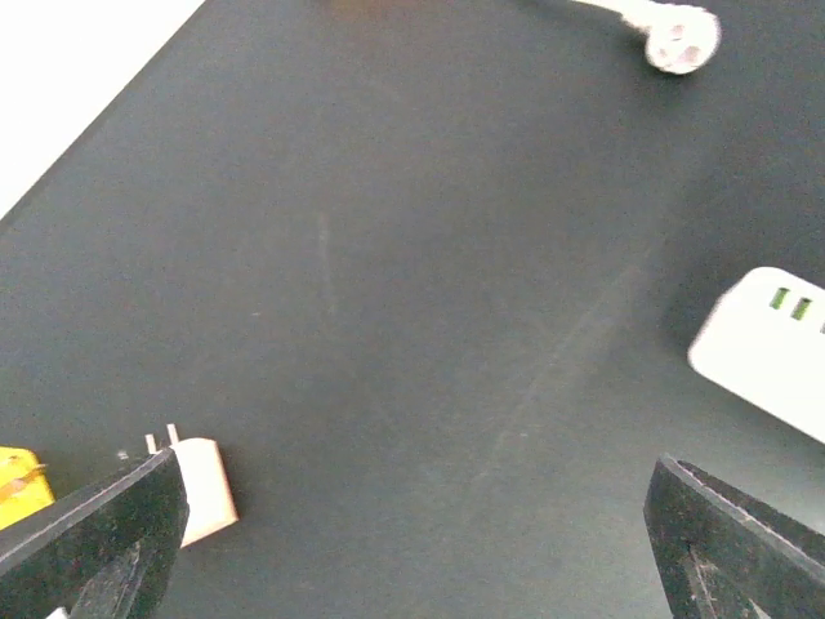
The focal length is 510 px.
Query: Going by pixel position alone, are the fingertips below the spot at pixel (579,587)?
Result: No
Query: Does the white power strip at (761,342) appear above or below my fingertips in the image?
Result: Above
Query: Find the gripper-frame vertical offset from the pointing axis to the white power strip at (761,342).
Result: Down by 31 millimetres
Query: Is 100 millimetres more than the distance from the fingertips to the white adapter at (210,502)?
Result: No
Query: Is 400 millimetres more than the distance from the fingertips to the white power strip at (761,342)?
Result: Yes
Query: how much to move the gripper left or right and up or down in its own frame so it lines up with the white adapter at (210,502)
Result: Left by 97 millimetres and down by 111 millimetres
